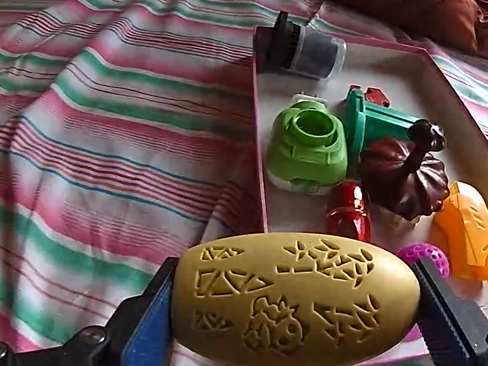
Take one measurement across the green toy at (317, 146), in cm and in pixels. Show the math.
Physical size ~ 5.0 cm
Opposite edges: (268, 138), (347, 151)
Size in the image = sqrt((347 - 268)**2 + (151 - 138)**2) = 80 px
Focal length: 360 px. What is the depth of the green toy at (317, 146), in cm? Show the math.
Distance = focal length * physical size / size in the image = 360 * 5.0 / 80 = 22.5 cm
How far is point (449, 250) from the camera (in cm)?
22.3
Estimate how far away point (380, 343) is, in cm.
8.3
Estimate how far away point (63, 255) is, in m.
0.180
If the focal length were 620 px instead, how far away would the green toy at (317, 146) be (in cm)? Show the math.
Distance = focal length * physical size / size in the image = 620 * 5.0 / 80 = 38.8 cm
